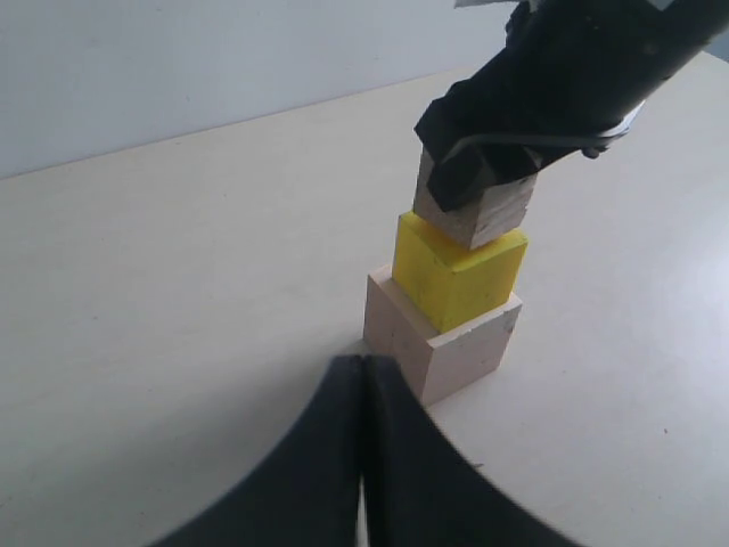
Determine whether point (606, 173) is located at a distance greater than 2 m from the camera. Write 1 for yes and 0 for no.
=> 0
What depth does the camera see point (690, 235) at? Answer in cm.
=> 58.1 cm
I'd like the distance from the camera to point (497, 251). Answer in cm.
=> 33.9 cm
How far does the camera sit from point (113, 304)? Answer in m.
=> 0.470 m
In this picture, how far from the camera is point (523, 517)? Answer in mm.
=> 64 mm
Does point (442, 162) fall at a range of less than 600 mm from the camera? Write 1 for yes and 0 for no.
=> 1
